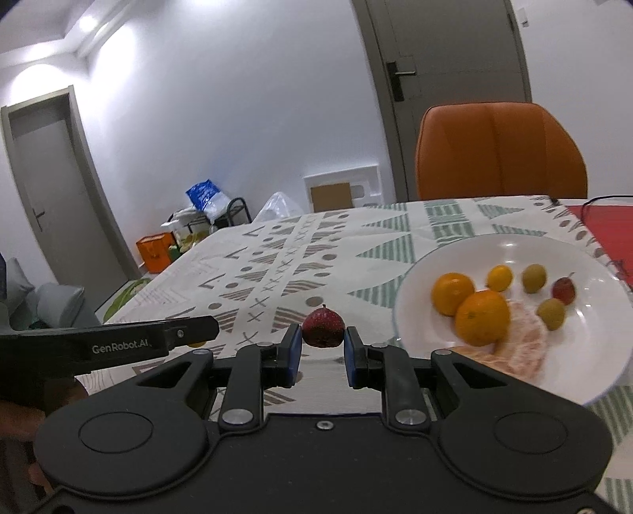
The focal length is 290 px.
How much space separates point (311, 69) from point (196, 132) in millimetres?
915

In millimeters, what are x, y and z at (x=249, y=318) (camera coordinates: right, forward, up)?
(-81, 304, -62)

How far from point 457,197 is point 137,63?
7.959 feet

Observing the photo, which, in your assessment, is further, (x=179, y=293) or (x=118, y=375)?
(x=179, y=293)

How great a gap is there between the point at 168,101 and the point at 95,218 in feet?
4.277

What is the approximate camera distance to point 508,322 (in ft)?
0.595

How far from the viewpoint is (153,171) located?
6.625ft

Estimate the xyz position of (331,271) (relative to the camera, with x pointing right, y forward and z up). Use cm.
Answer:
(0.8, 35.1, -1.2)

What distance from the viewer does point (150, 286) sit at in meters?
0.454

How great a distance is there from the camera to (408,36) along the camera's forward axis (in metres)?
1.178

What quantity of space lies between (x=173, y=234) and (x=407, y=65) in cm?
190.7

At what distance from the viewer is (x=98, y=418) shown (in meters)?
0.044

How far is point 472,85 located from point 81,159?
301.4 cm

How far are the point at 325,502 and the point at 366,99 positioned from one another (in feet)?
5.537

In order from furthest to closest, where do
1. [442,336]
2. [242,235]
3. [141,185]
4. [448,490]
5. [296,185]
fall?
[141,185] > [296,185] > [242,235] > [442,336] > [448,490]

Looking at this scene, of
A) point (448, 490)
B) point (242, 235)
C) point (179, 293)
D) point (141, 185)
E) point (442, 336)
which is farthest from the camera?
point (141, 185)

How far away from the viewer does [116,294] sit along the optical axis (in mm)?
2247

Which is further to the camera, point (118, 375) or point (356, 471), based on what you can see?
point (118, 375)

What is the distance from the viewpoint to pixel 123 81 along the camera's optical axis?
164.4cm

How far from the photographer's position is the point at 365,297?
0.293m

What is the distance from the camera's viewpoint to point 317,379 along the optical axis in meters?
0.220

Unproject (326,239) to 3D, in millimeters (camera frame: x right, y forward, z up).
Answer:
(2, 432, 32)
